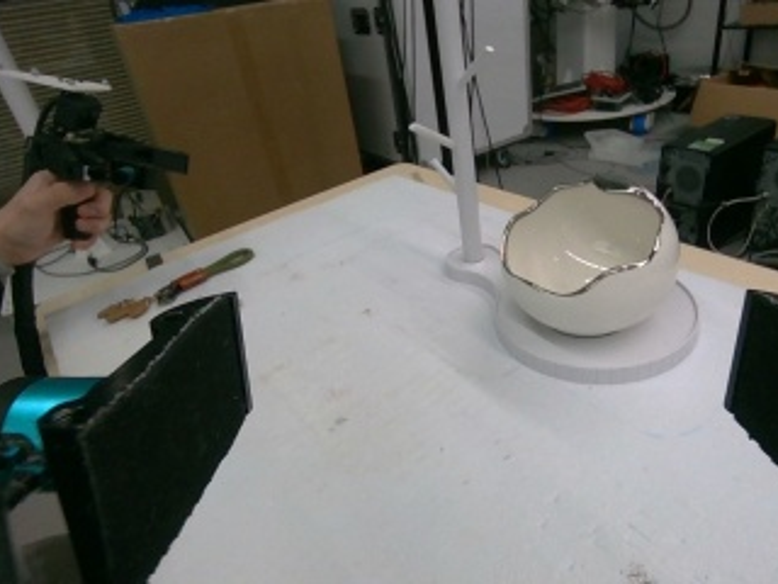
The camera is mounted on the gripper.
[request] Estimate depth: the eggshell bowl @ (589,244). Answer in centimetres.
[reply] 44.1
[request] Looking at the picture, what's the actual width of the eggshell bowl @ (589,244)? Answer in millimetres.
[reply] 127
